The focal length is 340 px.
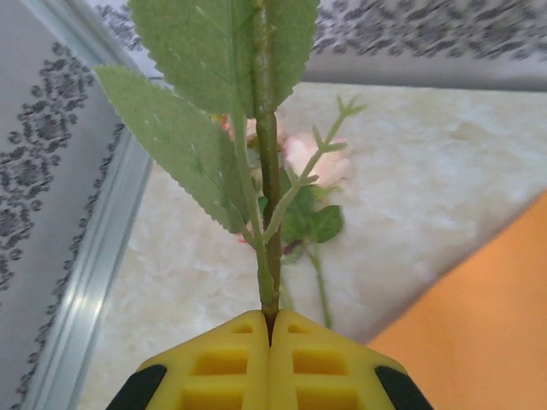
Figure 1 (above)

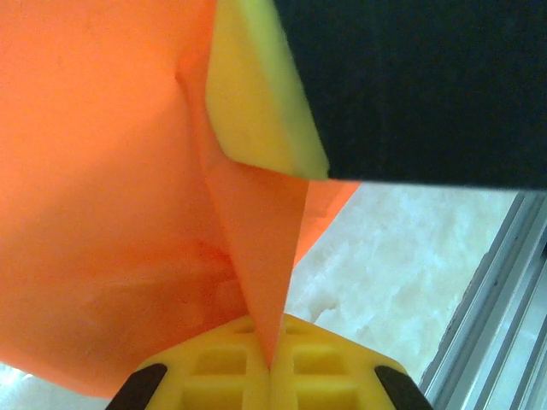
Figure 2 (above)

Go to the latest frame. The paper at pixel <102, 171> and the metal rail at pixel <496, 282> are 10.7 in apart.
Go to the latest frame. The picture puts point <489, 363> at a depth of 9.1 in.
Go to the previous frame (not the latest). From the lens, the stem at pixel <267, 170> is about 3.7 in away.
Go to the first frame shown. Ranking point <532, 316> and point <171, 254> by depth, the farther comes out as point <171, 254>.
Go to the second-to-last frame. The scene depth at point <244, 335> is 3.0 in.
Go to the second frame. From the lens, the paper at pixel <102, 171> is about 5.1 in away.
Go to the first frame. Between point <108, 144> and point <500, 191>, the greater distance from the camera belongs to point <108, 144>.
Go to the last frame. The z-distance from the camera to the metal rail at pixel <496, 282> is 9.8 in.
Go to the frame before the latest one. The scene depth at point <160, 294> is 14.7 in.
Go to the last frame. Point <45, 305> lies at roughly 4.8 in from the camera.
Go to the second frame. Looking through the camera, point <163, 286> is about 5.5 in away.
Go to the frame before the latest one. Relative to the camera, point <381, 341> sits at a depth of 12.0 in.
